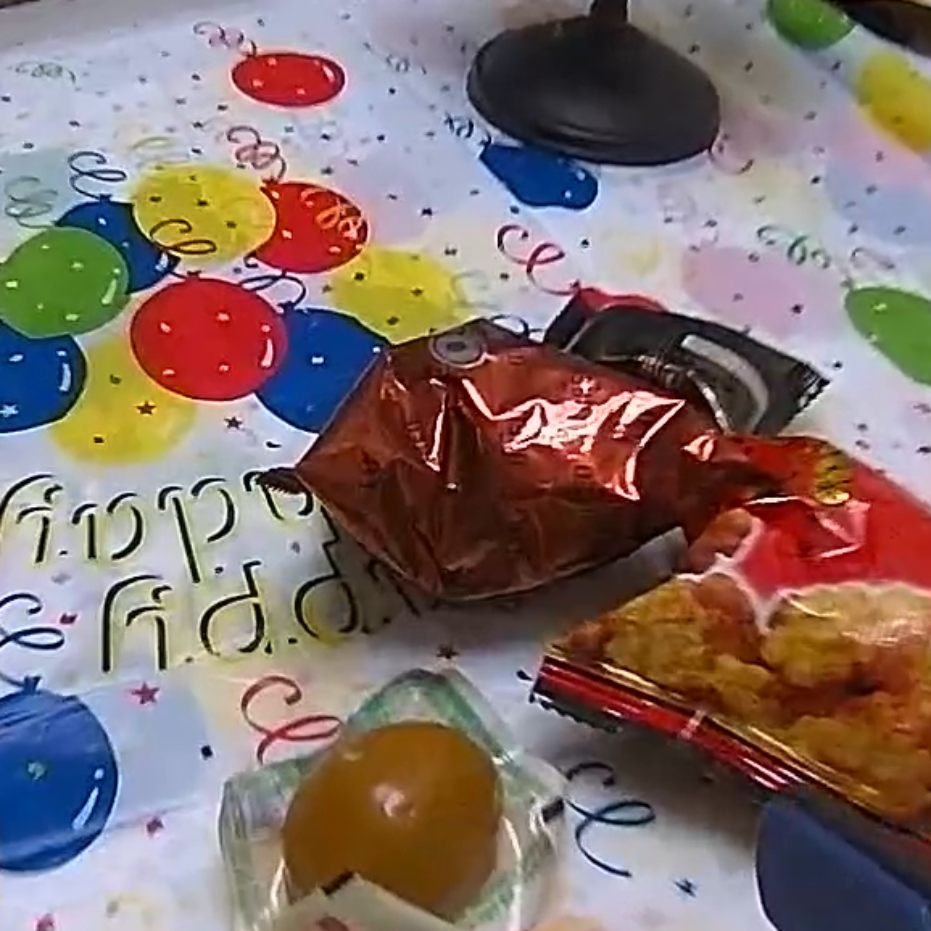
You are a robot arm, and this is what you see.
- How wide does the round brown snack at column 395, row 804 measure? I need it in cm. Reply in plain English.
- From the image, the width of the round brown snack at column 395, row 804 is estimated at 3.9cm.
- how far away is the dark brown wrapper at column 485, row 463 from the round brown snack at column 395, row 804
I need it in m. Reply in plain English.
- The straight-line distance between the round brown snack at column 395, row 804 and the dark brown wrapper at column 485, row 463 is 0.070m.
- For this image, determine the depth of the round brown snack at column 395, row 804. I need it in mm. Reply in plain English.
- Relative to the camera, the round brown snack at column 395, row 804 sits at a depth of 217mm.
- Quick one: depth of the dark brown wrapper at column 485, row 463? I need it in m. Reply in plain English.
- The camera sees the dark brown wrapper at column 485, row 463 at a depth of 0.241m.
